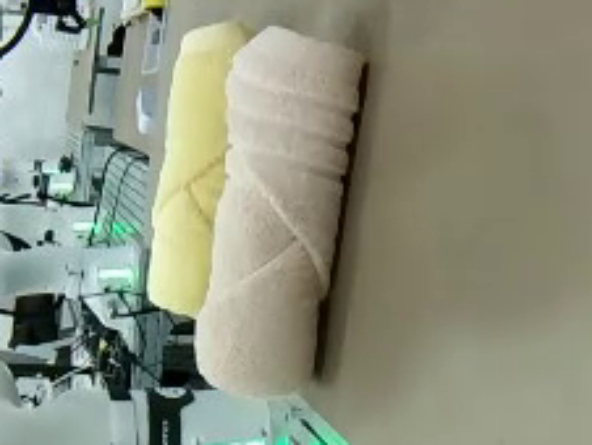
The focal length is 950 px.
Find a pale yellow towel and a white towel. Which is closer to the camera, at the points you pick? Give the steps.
Pale yellow towel: at (197, 134), depth ≈ 69.1 cm
White towel: at (292, 90), depth ≈ 52.7 cm
Comparison: 52.7 < 69.1
Answer: white towel
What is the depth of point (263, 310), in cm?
54.8
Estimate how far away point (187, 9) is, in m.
1.068
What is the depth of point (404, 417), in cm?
47.6
